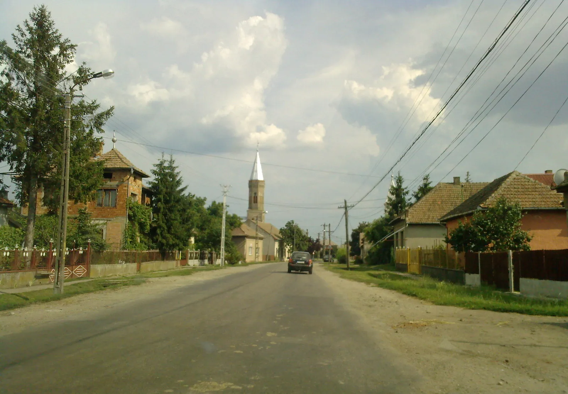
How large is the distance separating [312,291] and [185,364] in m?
13.0

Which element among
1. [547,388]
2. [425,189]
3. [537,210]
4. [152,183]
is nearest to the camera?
[547,388]

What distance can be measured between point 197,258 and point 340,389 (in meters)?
47.4

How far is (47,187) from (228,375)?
2208 centimetres

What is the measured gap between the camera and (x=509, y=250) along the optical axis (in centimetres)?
1756

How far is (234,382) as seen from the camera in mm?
5562

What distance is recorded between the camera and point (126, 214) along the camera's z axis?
36.1 meters

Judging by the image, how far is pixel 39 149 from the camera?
2364cm

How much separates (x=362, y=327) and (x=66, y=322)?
6502 millimetres

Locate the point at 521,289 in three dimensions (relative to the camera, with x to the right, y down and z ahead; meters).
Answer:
(8.64, 3.38, 16.61)

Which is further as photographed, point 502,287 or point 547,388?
point 502,287

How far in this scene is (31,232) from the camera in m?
24.0

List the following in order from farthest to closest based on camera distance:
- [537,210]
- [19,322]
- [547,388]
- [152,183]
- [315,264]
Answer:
[315,264] → [152,183] → [537,210] → [19,322] → [547,388]

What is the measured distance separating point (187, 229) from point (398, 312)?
32.0 metres

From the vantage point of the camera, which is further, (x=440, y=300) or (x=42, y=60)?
(x=42, y=60)

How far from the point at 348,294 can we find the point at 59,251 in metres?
11.1

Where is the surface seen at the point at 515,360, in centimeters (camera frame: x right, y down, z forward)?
(358, 254, 707)

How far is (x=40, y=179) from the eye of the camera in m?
24.1

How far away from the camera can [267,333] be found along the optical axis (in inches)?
351

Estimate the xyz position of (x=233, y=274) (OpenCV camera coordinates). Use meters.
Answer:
(-3.48, 5.31, 31.19)

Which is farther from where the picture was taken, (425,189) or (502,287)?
(425,189)

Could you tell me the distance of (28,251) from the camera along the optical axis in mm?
20062

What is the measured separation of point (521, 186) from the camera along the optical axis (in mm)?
24938
